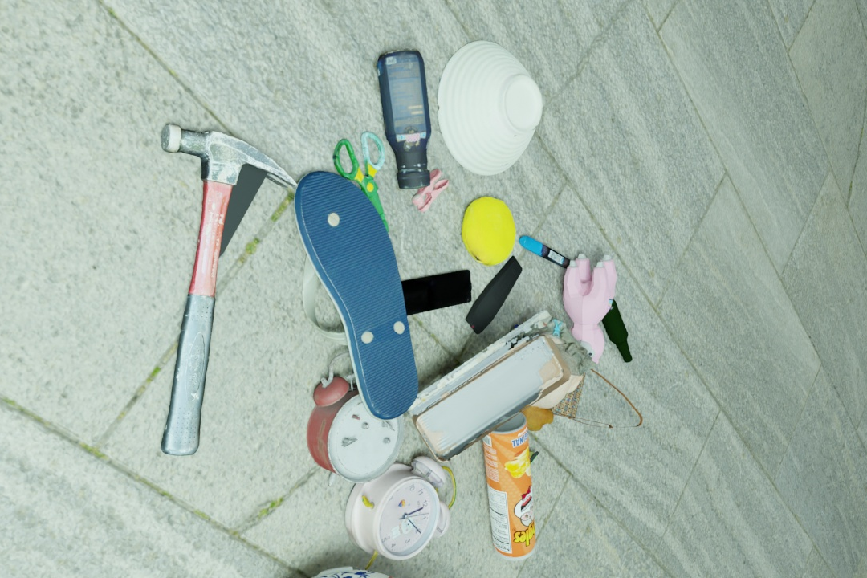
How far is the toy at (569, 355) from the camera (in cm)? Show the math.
Edge pixels: (542, 319), (542, 427)
Actual span ≈ 15.5 cm
Span in the image = 427 − 319 = 108 px
Focal length ≈ 740 px
Depth = focal length × actual span ÷ span in the image = 740 × 15.5 ÷ 108 = 106.2 cm
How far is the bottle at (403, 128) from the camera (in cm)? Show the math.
Edge pixels: (399, 50), (416, 189)
Actual span ≈ 16.6 cm
Span in the image = √((416 − 399)² + (189 − 50)²) = 140 px
Depth = focal length × actual span ÷ span in the image = 740 × 16.6 ÷ 140 = 87.7 cm
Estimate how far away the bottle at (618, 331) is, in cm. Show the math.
Edge pixels: (611, 302), (632, 359)
Actual span ≈ 9.9 cm
Span in the image = √((632 − 611)² + (359 − 302)²) = 61 px
Depth = focal length × actual span ÷ span in the image = 740 × 9.9 ÷ 61 = 120.1 cm
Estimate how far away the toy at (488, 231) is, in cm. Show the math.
Edge pixels: (487, 196), (487, 266)
Actual span ≈ 9.4 cm
Span in the image = 266 − 196 = 70 px
Depth = focal length × actual span ÷ span in the image = 740 × 9.4 ÷ 70 = 99.4 cm
